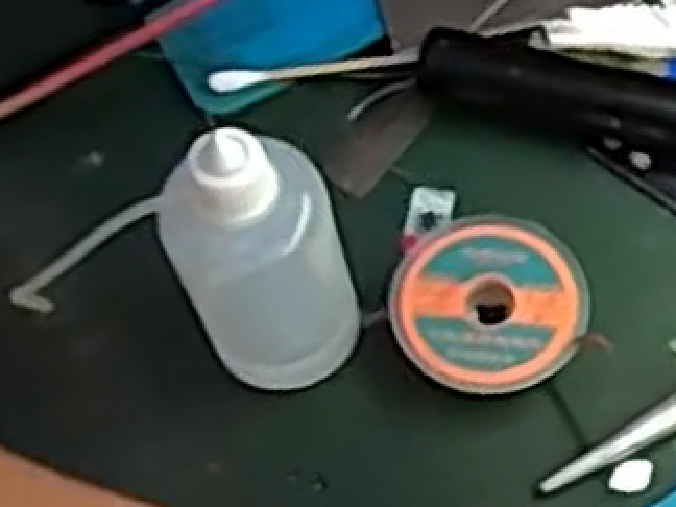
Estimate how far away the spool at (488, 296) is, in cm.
35.4
